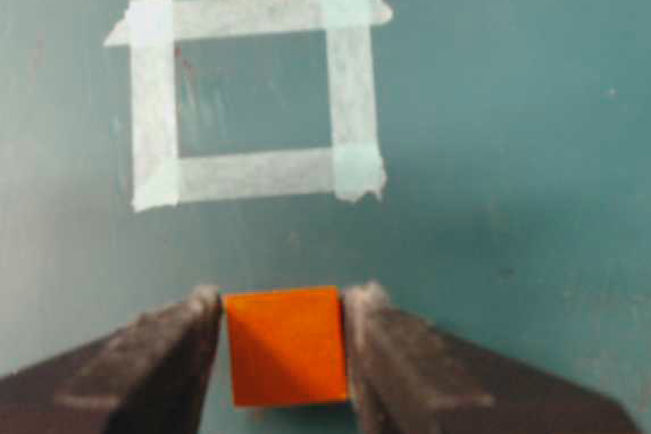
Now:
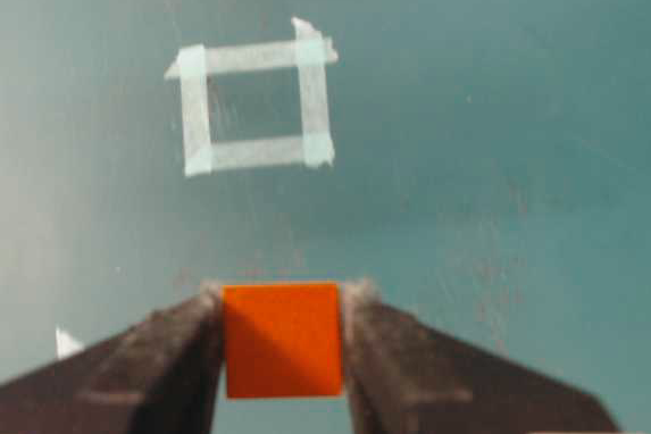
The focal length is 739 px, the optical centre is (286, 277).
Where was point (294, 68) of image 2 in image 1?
[320, 33]
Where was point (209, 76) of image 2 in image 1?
[179, 44]
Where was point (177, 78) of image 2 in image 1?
[126, 47]
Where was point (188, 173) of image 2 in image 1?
[138, 206]
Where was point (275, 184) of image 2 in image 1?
[284, 229]
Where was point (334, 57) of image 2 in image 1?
[387, 16]
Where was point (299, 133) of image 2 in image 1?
[326, 143]
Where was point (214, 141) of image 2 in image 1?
[183, 154]
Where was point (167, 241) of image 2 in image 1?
[100, 322]
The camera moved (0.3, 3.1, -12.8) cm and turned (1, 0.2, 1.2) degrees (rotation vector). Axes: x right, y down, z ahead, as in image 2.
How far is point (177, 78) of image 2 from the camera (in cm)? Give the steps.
Match in image 1: (126, 47)
Lens distortion: small
Without the rotation = (126, 47) rotated by (-1, -0.2, -1.2) degrees = (120, 64)
Disparity in x = 120 − 177 = -57 px
Pixels from centre = 120 − 286 = -166 px
Depth = (focal length × move right − pixels from centre × move ahead) ÷ disparity = (739 × 0.3 − (-166) × (-12.8)) ÷ (-57) = (221.7 − 2124.8) ÷ (-57) = -1903.1 ÷ (-57) = 33.4 cm
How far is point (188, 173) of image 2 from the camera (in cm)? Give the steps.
Match in image 1: (138, 206)
Lens distortion: small
Without the rotation = (138, 206) rotated by (-1, -0.2, -1.2) degrees = (134, 222)
Disparity in x = 134 − 188 = -54 px
Pixels from centre = 134 − 286 = -152 px
Depth = (focal length × move right − pixels from centre × move ahead) ÷ disparity = (739 × 0.3 − (-152) × (-12.8)) ÷ (-54) = (221.7 − 1945.6) ÷ (-54) = -1723.9 ÷ (-54) = 31.9 cm
